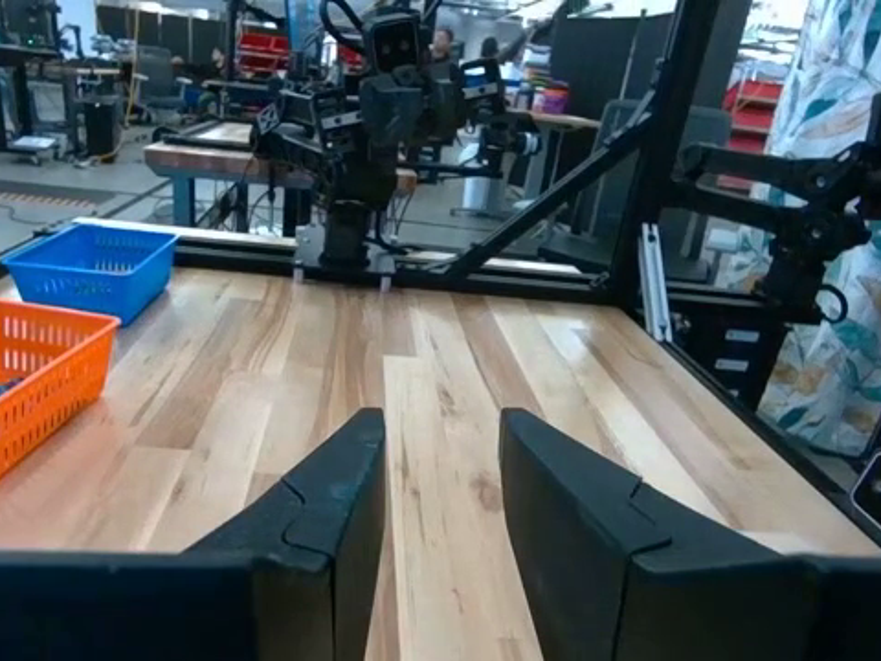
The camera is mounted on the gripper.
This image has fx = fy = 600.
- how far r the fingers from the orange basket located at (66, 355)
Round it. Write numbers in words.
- Thirty-five centimetres.
